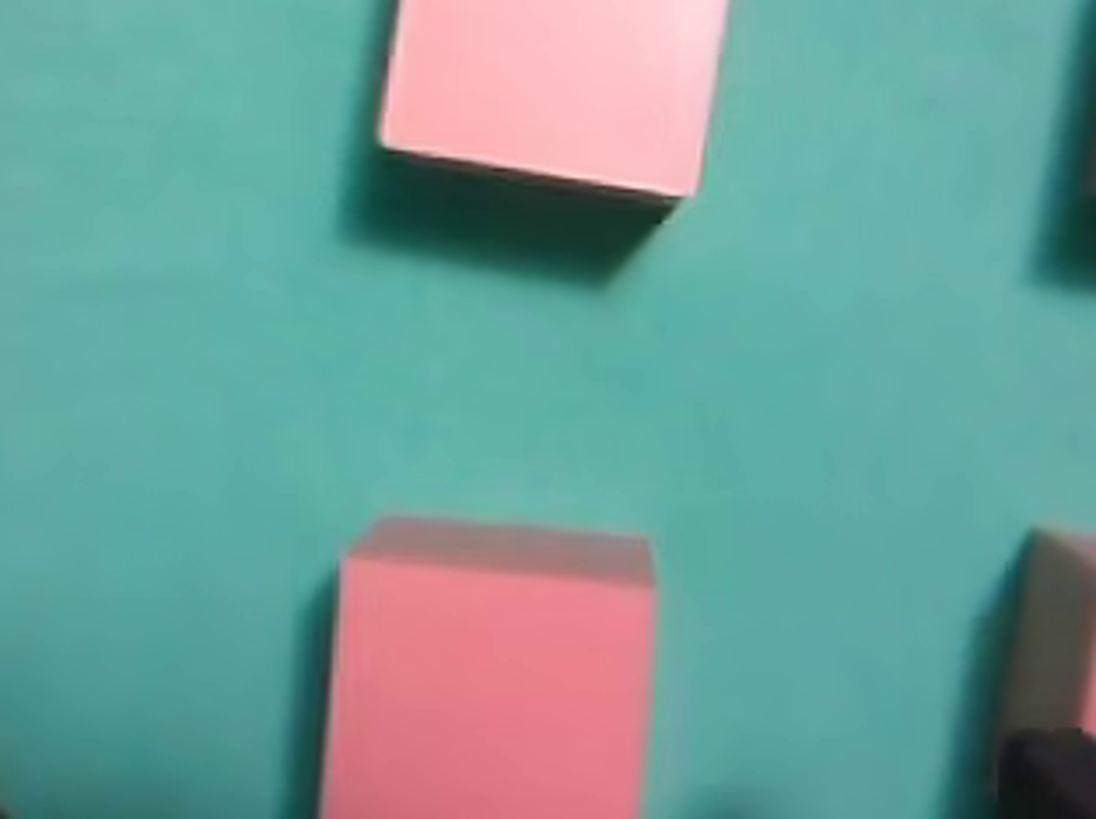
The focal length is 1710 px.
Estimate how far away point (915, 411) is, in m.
0.184
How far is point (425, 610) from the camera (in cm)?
15.9
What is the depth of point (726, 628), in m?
0.186
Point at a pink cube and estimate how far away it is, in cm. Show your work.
Position in the image: (498, 645)
Edges: (333, 694), (647, 722)
Span in pixels = sqrt((647 - 333)^2 + (722 - 694)^2) = 315 px
True span ≈ 2.9 cm
Distance = focal length * true span / span in pixels = 1710 * 2.9 / 315 = 15.7 cm
